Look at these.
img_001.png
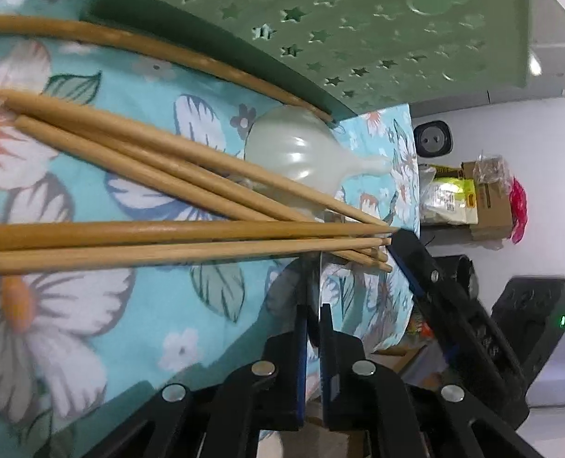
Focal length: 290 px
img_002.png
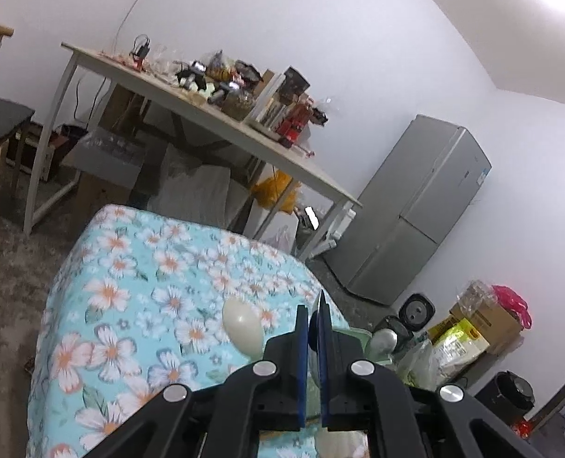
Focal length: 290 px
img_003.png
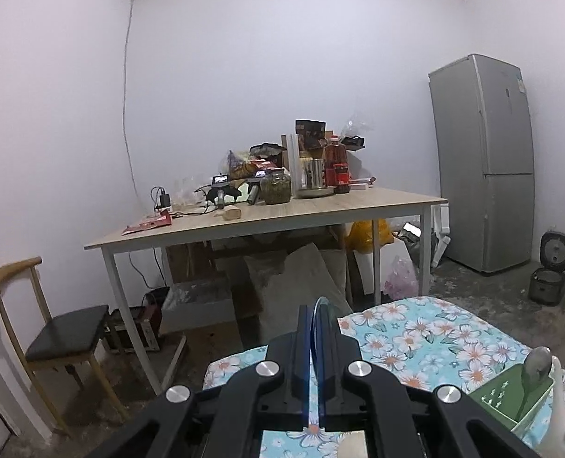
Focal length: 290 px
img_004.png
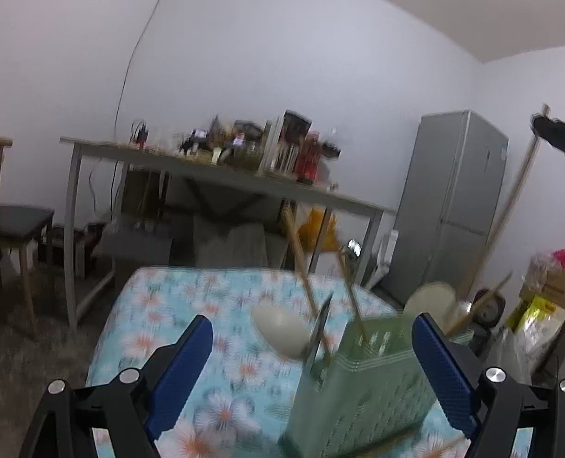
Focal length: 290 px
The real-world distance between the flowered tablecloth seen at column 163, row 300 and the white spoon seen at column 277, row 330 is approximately three hundred eight millimetres.
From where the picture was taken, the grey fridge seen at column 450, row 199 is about one thousand eight hundred millimetres away.
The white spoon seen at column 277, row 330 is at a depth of two hundred three millimetres.
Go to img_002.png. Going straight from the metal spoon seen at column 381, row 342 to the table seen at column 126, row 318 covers three hundred forty millimetres.
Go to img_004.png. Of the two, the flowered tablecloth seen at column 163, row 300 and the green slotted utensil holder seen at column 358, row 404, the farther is the flowered tablecloth.
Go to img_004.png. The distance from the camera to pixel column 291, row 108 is two thousand ninety-six millimetres.
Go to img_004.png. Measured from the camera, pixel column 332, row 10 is one thousand nine hundred sixty-one millimetres away.
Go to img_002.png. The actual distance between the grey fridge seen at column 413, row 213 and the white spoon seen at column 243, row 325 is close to two thousand fifty-six millimetres.
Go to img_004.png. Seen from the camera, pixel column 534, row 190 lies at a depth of one thousand six hundred five millimetres.
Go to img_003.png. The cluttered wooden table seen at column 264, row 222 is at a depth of eight hundred forty-seven millimetres.
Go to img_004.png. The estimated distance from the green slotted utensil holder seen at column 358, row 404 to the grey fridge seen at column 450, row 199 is two thousand thirteen millimetres.
